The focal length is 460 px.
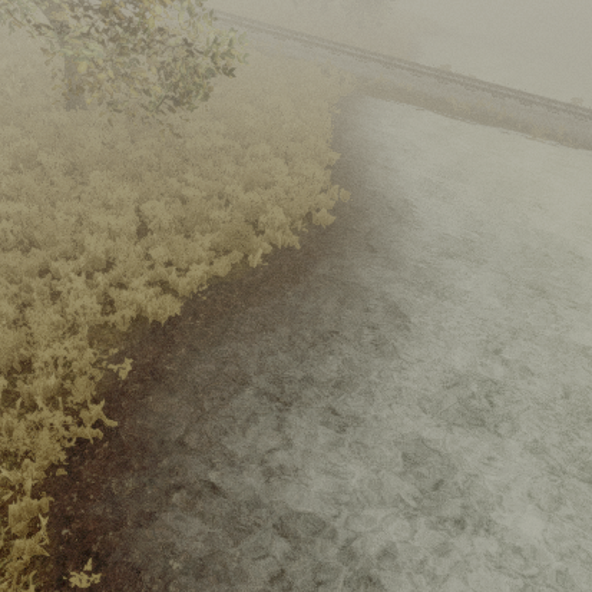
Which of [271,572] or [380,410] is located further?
[380,410]

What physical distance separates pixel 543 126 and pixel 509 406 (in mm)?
18431

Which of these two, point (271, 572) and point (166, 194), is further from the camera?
point (166, 194)

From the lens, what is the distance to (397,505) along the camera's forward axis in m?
6.06

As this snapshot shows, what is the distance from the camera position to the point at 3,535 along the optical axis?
487 centimetres

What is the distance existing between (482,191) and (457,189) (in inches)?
41.1

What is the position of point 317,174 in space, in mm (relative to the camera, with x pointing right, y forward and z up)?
(602, 12097, 3225)

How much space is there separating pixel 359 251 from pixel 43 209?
6.46 m

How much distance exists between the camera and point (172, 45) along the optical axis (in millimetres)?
9862

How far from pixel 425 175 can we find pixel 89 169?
9.91 metres

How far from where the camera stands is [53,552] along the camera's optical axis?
497cm

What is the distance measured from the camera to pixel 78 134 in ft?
37.0

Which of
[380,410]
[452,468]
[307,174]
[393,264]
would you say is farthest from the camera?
[307,174]

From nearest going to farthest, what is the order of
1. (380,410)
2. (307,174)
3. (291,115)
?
(380,410) → (307,174) → (291,115)

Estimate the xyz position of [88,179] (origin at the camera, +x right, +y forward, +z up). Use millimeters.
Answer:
(-4685, 10762, 2646)

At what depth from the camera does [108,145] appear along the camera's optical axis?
11766mm

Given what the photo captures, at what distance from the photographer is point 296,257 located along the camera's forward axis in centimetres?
986

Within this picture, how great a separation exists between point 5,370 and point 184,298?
2848mm

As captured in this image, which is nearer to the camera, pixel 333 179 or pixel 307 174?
pixel 307 174

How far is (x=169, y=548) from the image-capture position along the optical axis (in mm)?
5208

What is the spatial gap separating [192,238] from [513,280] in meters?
7.62

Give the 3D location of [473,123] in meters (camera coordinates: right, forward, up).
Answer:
(8.26, 20.68, 7.96)
